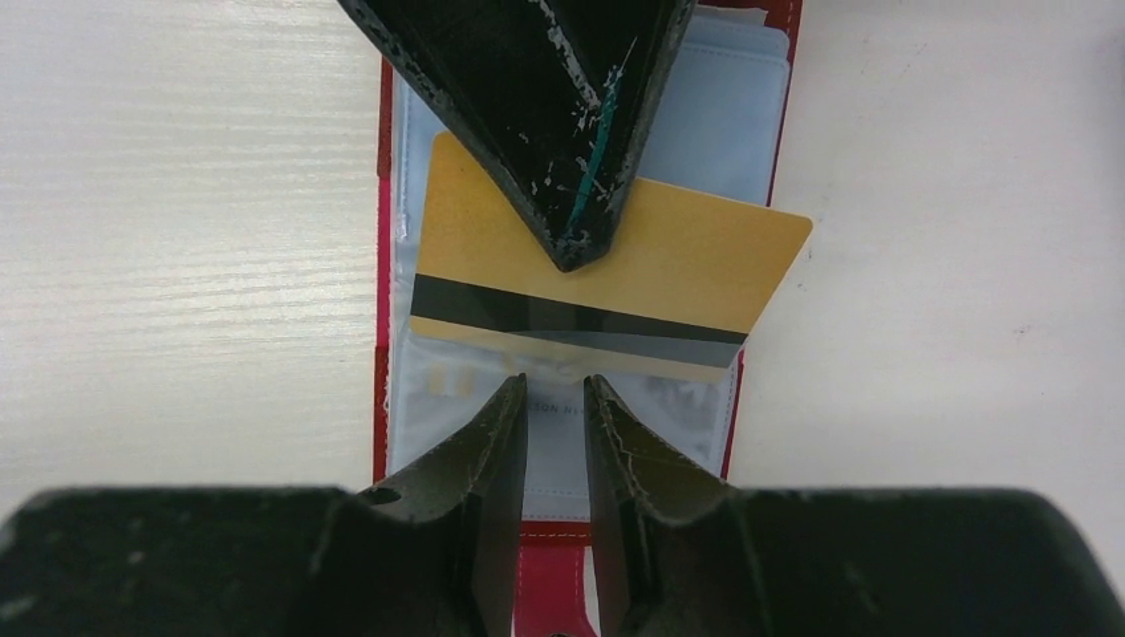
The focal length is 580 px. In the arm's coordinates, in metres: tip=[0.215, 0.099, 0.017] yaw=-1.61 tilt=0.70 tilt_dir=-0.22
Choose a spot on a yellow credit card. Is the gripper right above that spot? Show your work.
Yellow credit card: pixel (654, 312)
Going straight down, the gripper lands at: (552, 383)
Error right in the image ≈ 0.023 m
Error up in the image ≈ 0.021 m
Image right, in the arm's axes = (cos(yaw), sin(yaw)) = (cos(-1.61), sin(-1.61)) = (-0.039, -0.999)
Image up, in the arm's axes = (-sin(yaw), cos(yaw)) = (0.999, -0.039)
Move = error right * image right + error up * image up = 0.023 * (-0.039, -0.999) + 0.021 * (0.999, -0.039) = (0.020, -0.024) m
New position = tip + move = (0.215, 0.099) + (0.020, -0.024) = (0.235, 0.075) m
Length of the move = sqrt(0.020^2 + (-0.024)^2) = 0.031 m
Lined up (within 0.02 m)? 0.031 >= 0.02, so no
